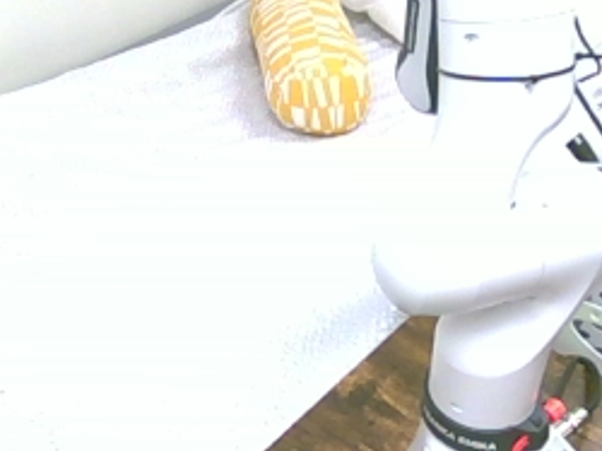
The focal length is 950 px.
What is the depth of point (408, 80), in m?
1.146
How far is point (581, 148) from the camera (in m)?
1.276
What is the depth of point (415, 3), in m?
1.038
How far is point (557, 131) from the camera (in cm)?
126.4
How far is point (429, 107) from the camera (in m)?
1.150
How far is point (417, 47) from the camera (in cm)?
108.9
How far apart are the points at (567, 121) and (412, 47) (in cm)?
28.7
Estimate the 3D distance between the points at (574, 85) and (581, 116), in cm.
4.3
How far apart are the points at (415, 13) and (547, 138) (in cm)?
31.0
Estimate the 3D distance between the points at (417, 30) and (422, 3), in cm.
4.4
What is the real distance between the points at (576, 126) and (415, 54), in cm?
29.2
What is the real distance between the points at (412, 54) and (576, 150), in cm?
30.4
